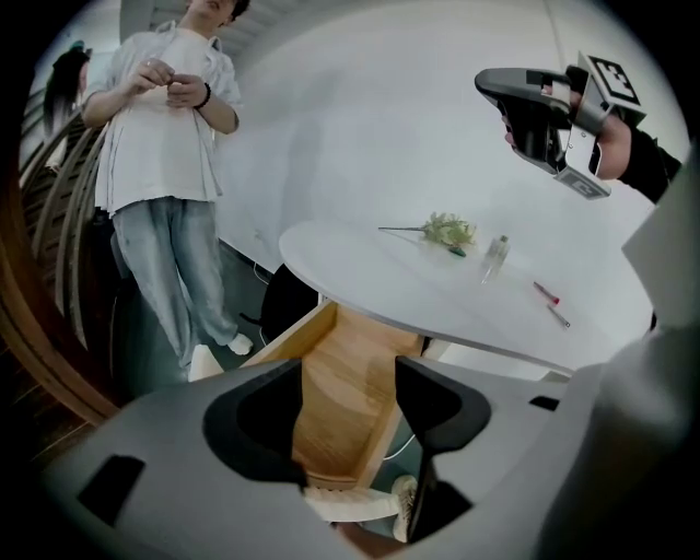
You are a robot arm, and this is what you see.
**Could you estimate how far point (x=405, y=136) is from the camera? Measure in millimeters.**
Its depth is about 530 mm.

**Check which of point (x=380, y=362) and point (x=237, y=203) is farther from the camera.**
Looks like point (x=237, y=203).

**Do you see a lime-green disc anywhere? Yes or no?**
no

